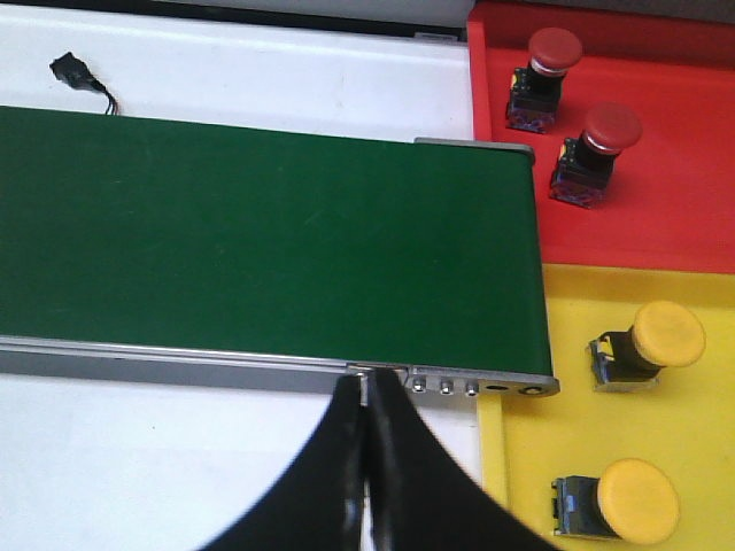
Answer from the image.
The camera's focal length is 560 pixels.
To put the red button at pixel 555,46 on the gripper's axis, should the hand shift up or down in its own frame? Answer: Up
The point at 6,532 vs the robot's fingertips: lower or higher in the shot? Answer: Lower
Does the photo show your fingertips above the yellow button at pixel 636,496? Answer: Yes
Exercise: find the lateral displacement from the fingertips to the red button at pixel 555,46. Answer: Right 13.0 cm
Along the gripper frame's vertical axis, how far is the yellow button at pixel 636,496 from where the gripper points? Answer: Down 12.4 cm
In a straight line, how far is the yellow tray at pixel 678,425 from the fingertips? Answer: Around 31.9 cm
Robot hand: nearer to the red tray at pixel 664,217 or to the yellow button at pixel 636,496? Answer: The yellow button
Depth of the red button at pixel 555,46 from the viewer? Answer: Around 40.2 cm
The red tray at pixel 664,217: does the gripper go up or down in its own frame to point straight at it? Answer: Down
